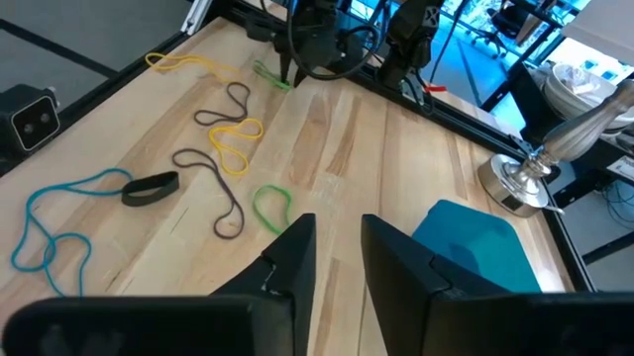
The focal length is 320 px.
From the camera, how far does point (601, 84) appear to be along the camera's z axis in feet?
4.016

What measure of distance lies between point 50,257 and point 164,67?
303 millimetres

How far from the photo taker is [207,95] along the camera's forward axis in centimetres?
46.1

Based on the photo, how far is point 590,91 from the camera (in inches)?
46.88

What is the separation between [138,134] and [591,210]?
332.9 cm

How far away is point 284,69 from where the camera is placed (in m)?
0.524

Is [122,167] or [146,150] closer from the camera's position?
[122,167]

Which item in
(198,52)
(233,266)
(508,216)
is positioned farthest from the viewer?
(508,216)

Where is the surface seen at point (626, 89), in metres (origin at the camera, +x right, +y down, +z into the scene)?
(0.446, -0.124, 0.458)

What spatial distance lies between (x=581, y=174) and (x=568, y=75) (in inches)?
32.62

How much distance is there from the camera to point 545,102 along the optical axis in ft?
3.846

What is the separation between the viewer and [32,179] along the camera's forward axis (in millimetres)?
293

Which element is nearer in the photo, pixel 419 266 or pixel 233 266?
pixel 419 266

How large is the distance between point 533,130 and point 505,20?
412.8 centimetres

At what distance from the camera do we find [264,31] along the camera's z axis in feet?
1.570

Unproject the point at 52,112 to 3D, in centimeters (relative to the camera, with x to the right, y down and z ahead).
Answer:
(-25.3, -6.1, 30.6)

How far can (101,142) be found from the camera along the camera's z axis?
34.6 centimetres
